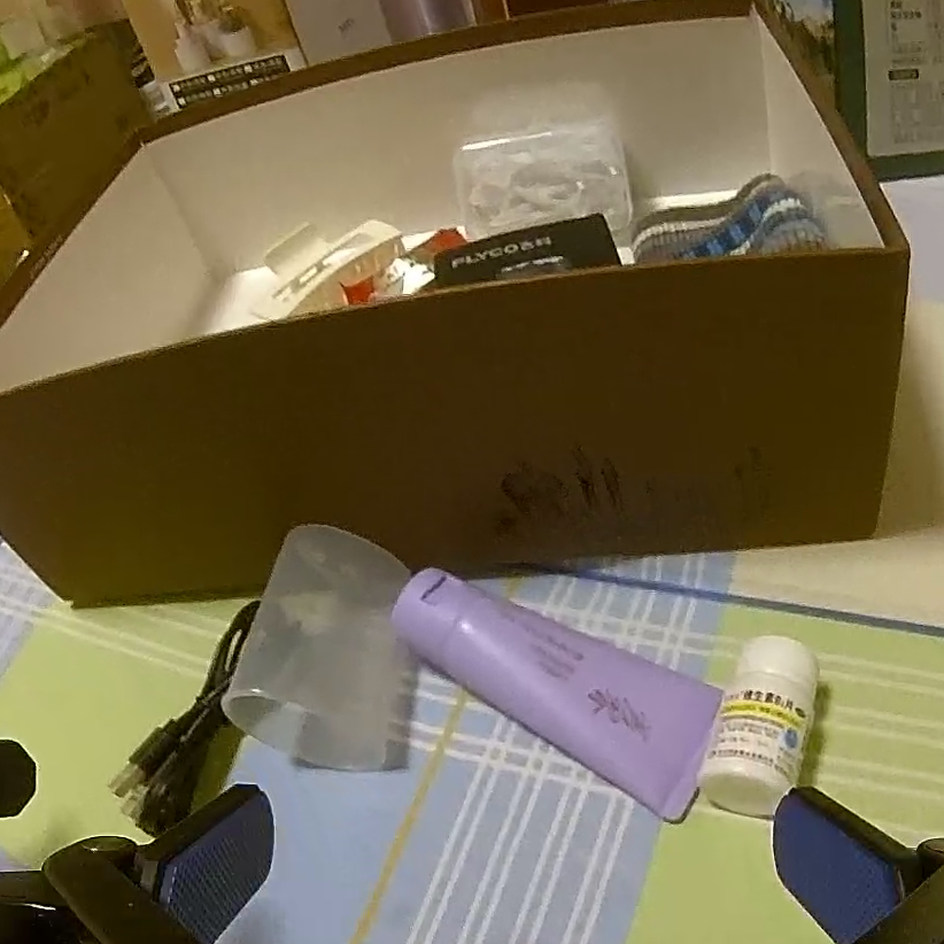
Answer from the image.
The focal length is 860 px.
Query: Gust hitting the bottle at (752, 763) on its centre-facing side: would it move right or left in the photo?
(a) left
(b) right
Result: (b) right
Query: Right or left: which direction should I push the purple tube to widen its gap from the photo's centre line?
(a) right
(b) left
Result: (a) right
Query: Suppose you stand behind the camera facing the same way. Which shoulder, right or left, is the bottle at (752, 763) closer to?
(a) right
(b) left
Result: (a) right
